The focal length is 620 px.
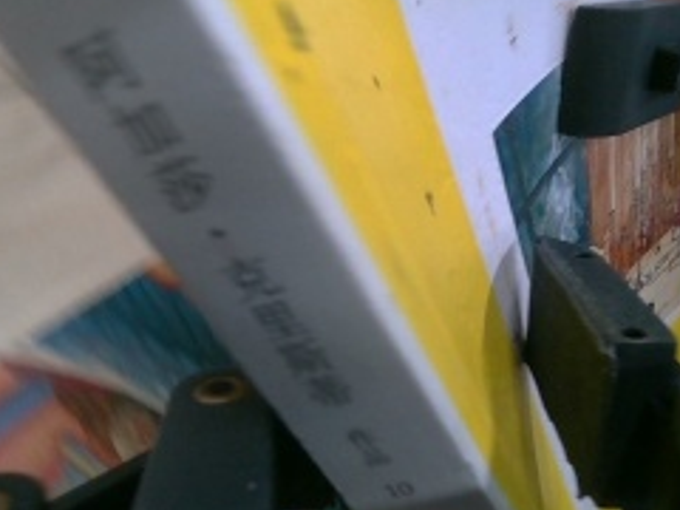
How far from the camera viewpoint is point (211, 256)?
2.64 inches

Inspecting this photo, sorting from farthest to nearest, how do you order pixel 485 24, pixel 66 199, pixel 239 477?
pixel 66 199
pixel 485 24
pixel 239 477

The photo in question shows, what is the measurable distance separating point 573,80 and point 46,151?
0.252 m

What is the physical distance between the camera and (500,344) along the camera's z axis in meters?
0.084

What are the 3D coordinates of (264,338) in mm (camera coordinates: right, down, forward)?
(-8, 9, 68)

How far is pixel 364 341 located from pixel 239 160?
0.024m

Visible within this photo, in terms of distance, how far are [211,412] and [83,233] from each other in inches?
8.66

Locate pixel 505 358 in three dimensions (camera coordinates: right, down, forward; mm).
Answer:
(23, 14, 85)

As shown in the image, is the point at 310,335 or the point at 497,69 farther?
the point at 497,69

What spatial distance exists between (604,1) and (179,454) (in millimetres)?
116

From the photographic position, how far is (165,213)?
6.4 cm

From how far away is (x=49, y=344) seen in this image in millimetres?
227

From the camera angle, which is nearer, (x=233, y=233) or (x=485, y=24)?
(x=233, y=233)

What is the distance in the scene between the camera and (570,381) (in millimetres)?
77

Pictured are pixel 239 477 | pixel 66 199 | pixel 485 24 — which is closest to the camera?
pixel 239 477

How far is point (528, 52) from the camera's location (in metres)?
0.105

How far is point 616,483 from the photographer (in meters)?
0.074

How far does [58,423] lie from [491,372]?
175 millimetres

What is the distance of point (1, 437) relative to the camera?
19.8 cm

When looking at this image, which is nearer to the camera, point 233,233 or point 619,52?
point 233,233

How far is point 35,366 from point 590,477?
0.198 m

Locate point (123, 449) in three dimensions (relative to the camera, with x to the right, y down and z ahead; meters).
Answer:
(-0.072, 0.065, 0.212)

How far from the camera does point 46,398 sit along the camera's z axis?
21.3 cm
